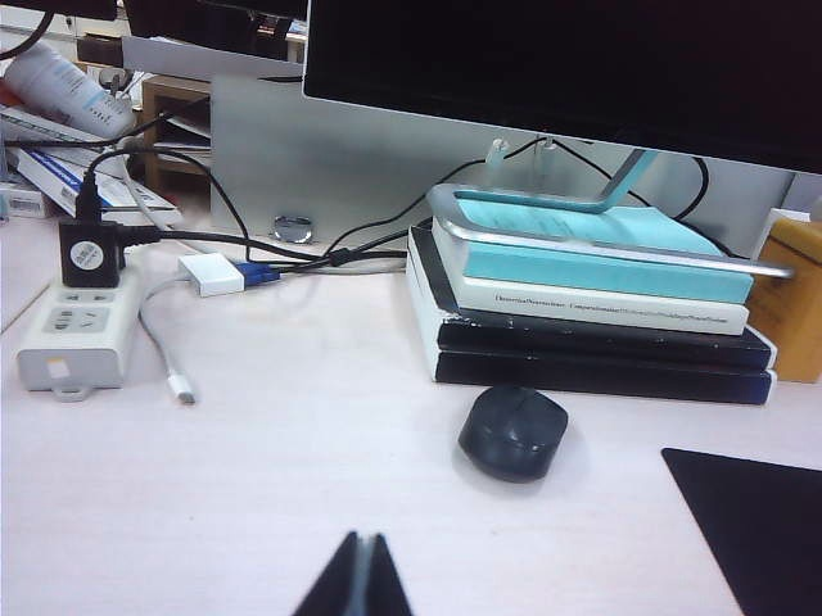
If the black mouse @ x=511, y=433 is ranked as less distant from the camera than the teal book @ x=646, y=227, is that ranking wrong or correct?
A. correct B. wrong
A. correct
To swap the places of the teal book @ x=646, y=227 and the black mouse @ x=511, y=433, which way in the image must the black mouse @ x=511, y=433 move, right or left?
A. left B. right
B. right
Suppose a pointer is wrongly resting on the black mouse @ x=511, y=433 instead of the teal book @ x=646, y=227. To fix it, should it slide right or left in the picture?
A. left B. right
B. right
